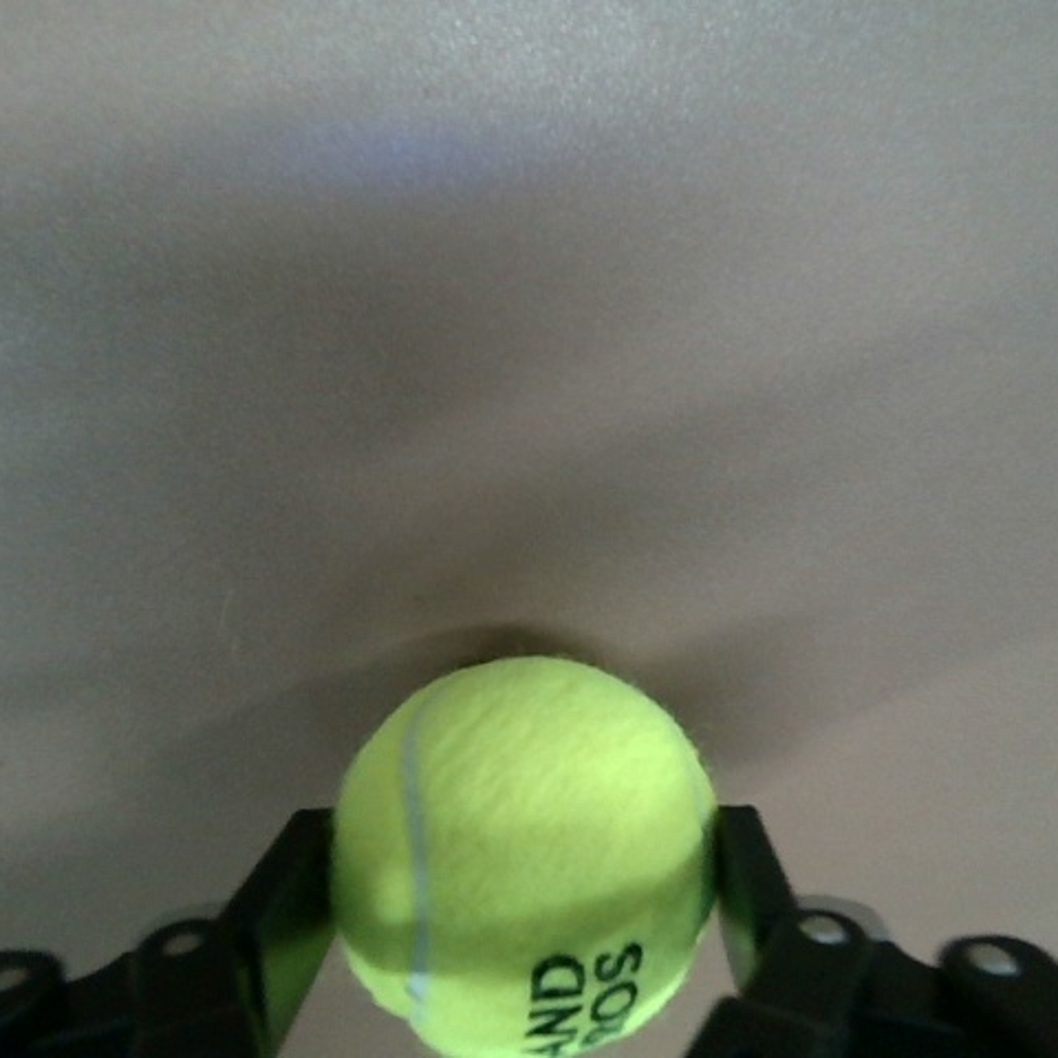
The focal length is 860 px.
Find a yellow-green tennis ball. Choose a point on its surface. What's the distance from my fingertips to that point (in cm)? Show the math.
Where the fingertips would meet: at (526, 843), depth ~ 16.4 cm
Yellow-green tennis ball: at (525, 887), depth ~ 12.1 cm
Ahead = object depth - fingertip depth = 12.1 - 16.4 = -4.3 cm
Right of the fingertips ~ 0.3 cm
Down from the fingertips ~ -0.9 cm
Distance = sqrt(ahead**2 + right**2 + down**2) = sqrt((-4.3)**2 + 0.3**2 + (-0.9)**2) = 4.4 cm
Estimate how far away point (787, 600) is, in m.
0.175
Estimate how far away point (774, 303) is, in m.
0.150
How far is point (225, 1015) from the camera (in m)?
0.090
